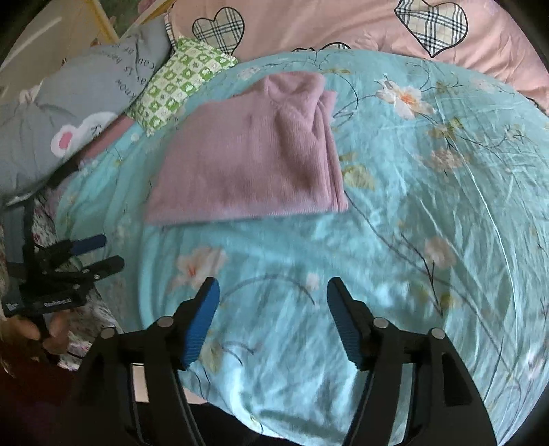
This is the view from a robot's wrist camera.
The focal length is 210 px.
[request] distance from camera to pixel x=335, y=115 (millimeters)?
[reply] 295
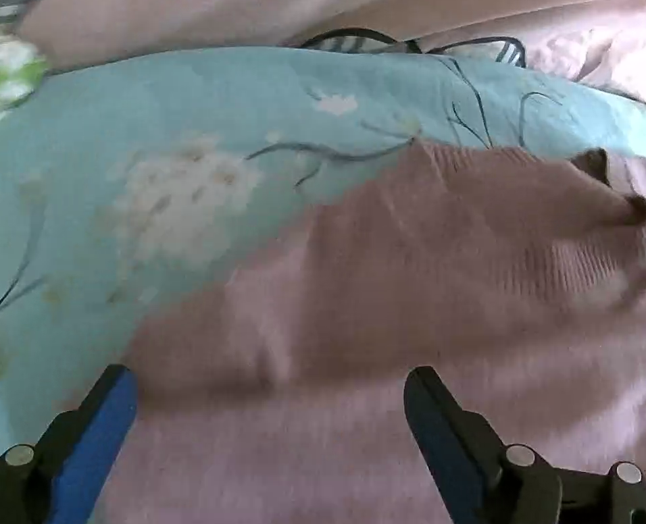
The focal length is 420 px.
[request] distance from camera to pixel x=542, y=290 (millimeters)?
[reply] 199
